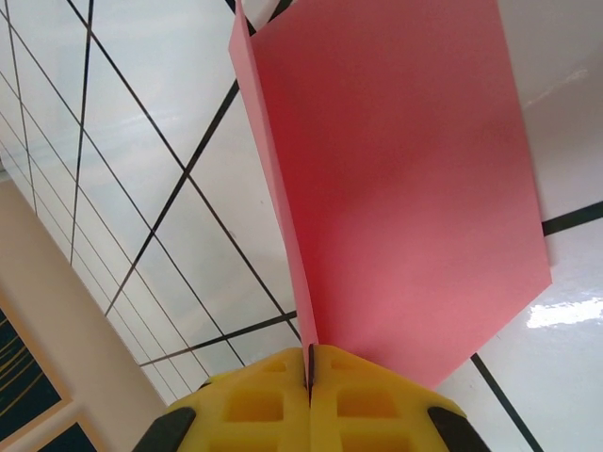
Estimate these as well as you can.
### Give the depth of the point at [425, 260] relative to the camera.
The point at [425, 260] sits about 12.3cm away.

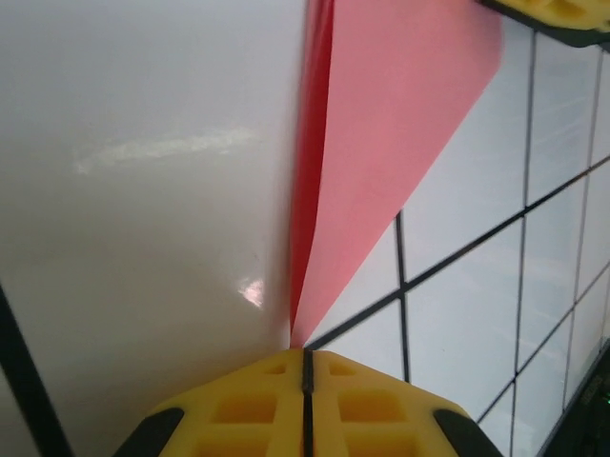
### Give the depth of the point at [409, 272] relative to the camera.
The point at [409, 272] sits about 12.9cm away.

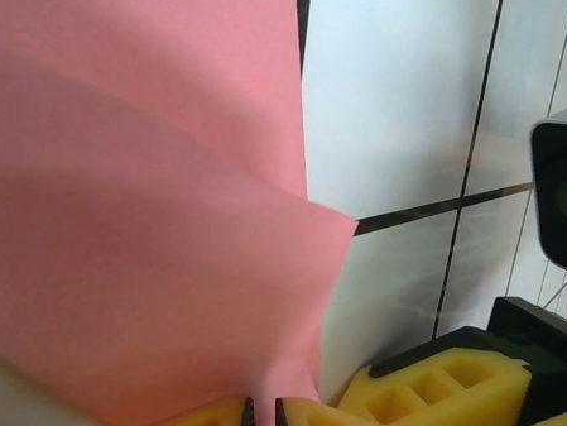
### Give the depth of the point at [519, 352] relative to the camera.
The point at [519, 352] sits about 13.9cm away.

